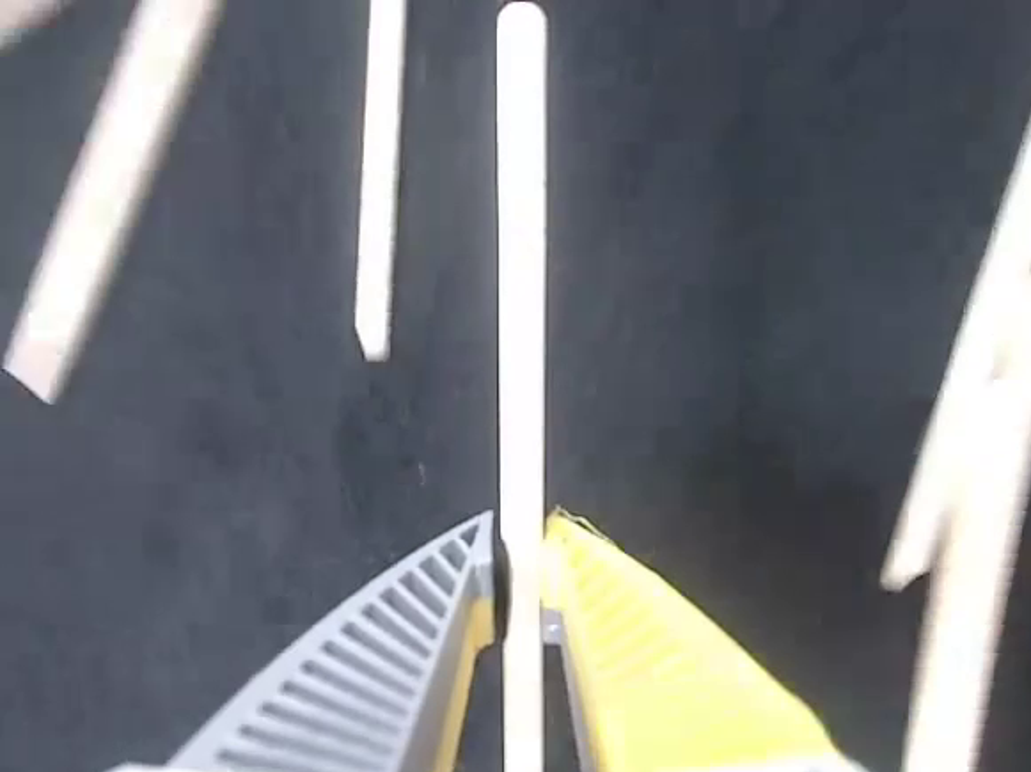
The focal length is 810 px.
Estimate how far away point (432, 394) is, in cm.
17.8
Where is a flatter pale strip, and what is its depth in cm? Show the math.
Position in the image: (167, 34)
Opposite edges: (71, 174), (141, 203)
Size in pixels = √((141 - 71)² + (203 - 174)²) = 76 px
Physical size ≈ 1.7 cm
Depth = focal length × physical size / size in pixels = 810 × 1.7 / 76 = 18.1 cm
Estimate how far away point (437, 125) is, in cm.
17.1
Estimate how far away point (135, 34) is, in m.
0.175
